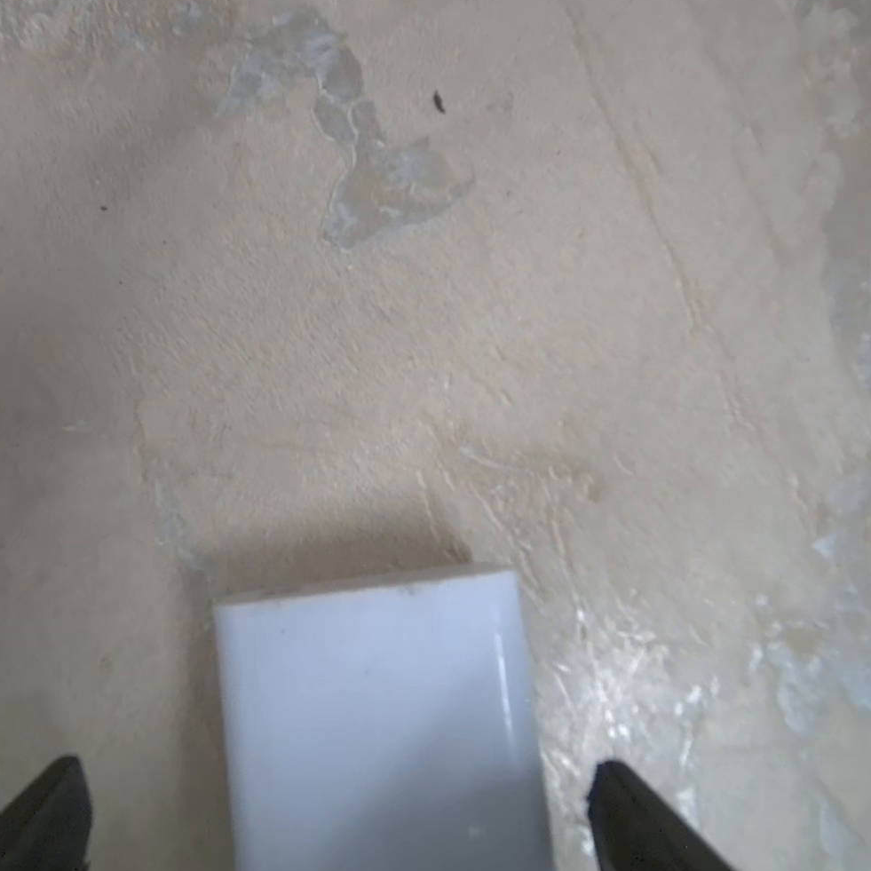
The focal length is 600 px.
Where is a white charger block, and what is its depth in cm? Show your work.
Position in the image: (384, 752)
Edges: (231, 789), (537, 750)
Size in pixels = √((537 − 231)² + (789 − 750)²) = 308 px
Physical size ≈ 4.7 cm
Distance from the camera = focal length × physical size / size in pixels = 600 × 4.7 / 308 = 9.2 cm
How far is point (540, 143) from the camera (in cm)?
13.3
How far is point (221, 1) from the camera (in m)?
0.139
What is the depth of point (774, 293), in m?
0.128
